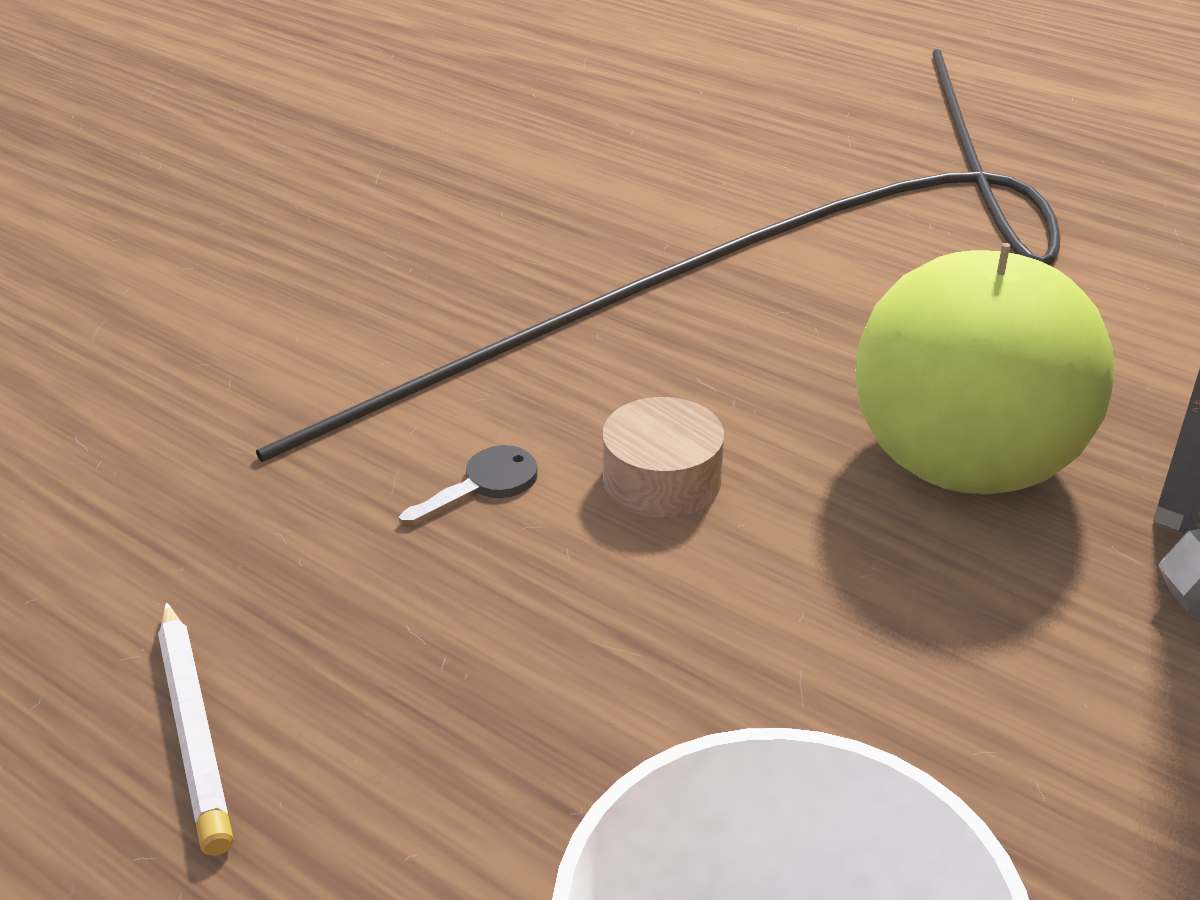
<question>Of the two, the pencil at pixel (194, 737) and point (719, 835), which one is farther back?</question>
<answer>pencil at pixel (194, 737)</answer>
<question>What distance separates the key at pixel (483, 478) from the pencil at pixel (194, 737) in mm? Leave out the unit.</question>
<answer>137</answer>
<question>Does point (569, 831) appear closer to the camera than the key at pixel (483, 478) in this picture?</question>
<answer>Yes</answer>
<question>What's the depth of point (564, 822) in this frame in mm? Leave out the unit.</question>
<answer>378</answer>
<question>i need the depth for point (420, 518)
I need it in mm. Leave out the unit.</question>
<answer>472</answer>
